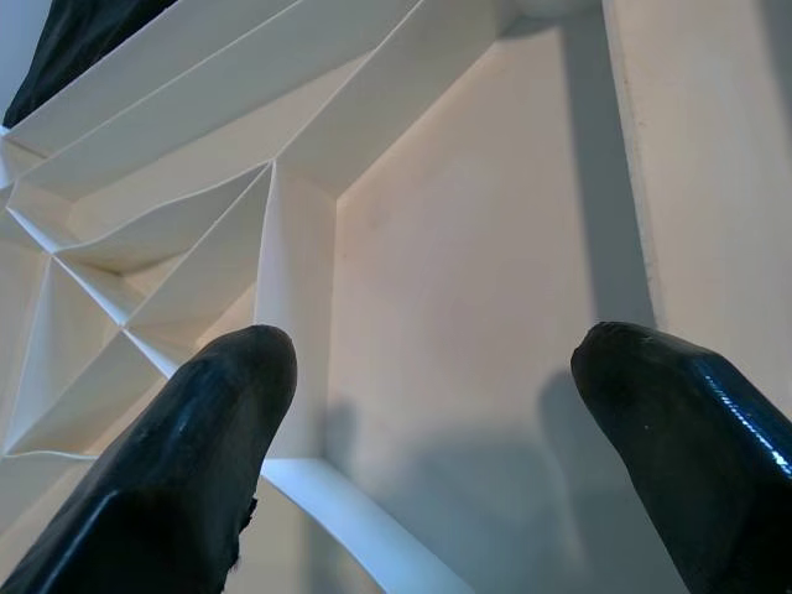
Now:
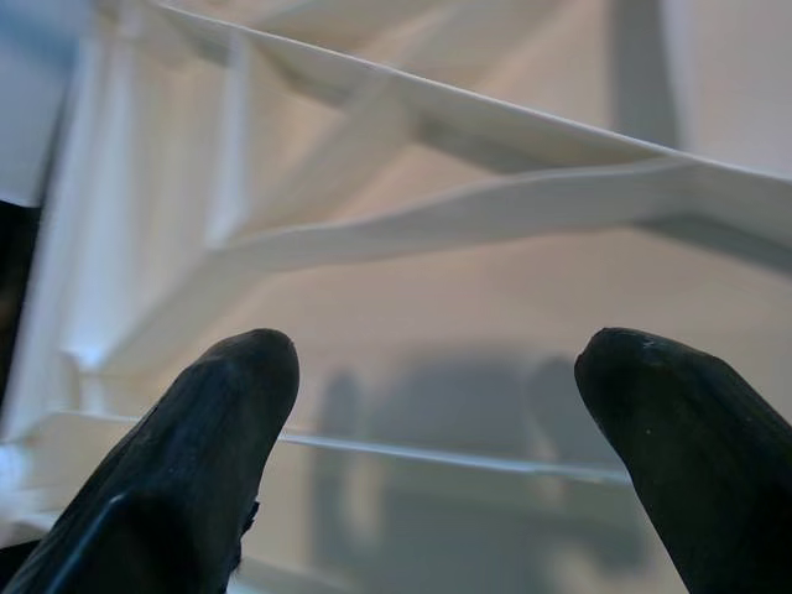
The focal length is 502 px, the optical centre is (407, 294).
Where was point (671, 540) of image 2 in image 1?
on the gripper
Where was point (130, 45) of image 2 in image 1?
out of view
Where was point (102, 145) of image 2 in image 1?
out of view
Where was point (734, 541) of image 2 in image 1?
on the gripper
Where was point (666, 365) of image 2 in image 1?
on the gripper
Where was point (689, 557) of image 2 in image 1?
on the gripper
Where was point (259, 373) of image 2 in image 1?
on the gripper
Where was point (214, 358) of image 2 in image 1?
on the gripper
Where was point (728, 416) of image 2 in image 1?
on the gripper
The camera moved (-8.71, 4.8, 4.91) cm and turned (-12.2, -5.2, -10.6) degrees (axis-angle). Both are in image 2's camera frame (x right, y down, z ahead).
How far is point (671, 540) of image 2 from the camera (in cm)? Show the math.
In image 1: it moves with the camera, so can't triangulate
Depth by eye ≈ 7.6 cm
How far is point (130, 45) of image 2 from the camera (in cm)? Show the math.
In image 1: out of view, so can't triangulate
Depth by eye ≈ 28.4 cm
